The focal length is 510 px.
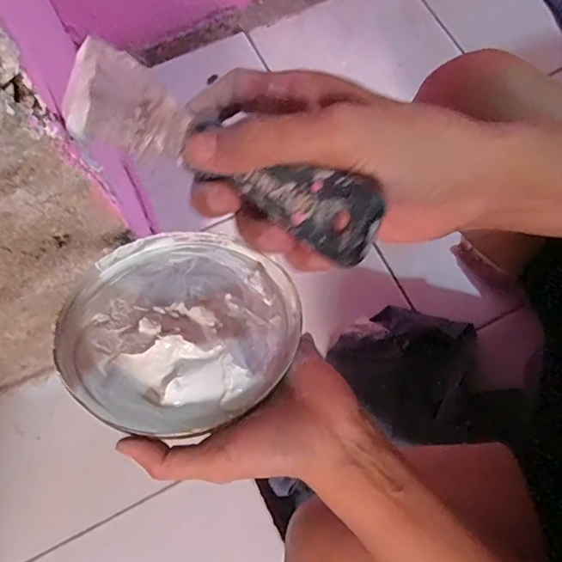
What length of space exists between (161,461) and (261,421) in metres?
0.057

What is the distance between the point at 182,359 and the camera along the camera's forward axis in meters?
0.296

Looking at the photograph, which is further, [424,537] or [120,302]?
[120,302]

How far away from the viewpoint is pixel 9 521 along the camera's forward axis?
1.745ft

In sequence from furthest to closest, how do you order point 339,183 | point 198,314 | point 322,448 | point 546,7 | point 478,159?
point 546,7 → point 198,314 → point 322,448 → point 478,159 → point 339,183

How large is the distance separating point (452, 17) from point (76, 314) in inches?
32.76

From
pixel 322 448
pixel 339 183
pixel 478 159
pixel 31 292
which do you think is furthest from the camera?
pixel 31 292

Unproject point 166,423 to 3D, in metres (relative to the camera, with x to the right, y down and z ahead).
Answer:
(-0.064, 0.079, 0.285)

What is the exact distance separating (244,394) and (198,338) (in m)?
0.044

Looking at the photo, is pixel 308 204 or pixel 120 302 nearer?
pixel 308 204

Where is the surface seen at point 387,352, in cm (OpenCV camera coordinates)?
(13.1, 8.9, 63.3)

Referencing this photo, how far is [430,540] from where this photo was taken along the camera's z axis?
280mm

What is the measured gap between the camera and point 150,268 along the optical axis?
0.355 meters

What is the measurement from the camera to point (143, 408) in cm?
29.0

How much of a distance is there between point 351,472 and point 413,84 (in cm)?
73.3

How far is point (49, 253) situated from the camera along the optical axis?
36.5 cm

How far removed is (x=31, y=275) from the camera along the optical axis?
1.247 feet

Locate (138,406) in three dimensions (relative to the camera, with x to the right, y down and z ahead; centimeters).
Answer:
(-8.1, 7.1, 29.0)

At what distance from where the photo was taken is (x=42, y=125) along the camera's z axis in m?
0.268

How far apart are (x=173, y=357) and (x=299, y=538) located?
15.7 centimetres

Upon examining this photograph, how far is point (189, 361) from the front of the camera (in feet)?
0.973

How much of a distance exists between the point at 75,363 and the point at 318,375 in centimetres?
14.4

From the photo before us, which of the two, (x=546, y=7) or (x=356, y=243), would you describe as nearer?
(x=356, y=243)
